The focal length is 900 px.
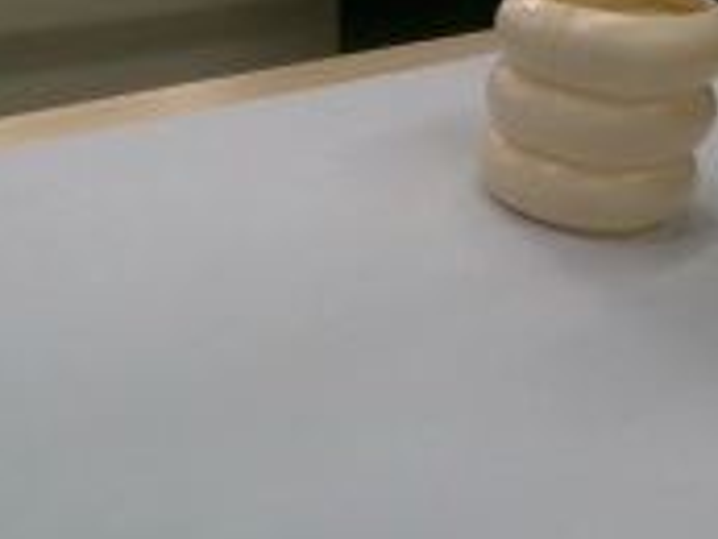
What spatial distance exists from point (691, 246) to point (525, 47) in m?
0.118

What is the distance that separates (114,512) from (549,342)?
0.570 feet

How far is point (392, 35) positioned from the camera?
1613 mm

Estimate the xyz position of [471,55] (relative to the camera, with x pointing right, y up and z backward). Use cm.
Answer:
(8.7, 17.1, -73.3)

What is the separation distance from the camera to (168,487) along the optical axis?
0.257m

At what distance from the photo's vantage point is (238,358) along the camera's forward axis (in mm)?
317

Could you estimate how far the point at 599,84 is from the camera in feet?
1.270

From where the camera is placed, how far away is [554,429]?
11.68 inches

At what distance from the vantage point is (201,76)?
1.817 meters

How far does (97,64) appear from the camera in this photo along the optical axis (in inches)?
65.29

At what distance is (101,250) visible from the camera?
377 mm

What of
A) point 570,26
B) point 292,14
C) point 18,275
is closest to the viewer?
point 18,275

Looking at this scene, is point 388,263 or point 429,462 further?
point 388,263

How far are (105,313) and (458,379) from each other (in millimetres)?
133

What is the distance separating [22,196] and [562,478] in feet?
0.916

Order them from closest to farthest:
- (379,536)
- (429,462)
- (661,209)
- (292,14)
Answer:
(379,536) → (429,462) → (661,209) → (292,14)

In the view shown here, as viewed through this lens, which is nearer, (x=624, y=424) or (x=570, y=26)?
(x=624, y=424)

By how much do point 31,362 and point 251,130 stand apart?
0.243m

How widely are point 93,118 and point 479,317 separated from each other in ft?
1.069

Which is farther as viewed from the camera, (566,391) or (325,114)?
(325,114)

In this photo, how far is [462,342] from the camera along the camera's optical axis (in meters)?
0.338

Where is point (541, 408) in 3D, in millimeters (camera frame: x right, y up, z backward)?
(60, -46, -307)

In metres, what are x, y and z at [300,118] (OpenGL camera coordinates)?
(-0.036, 0.090, -0.536)
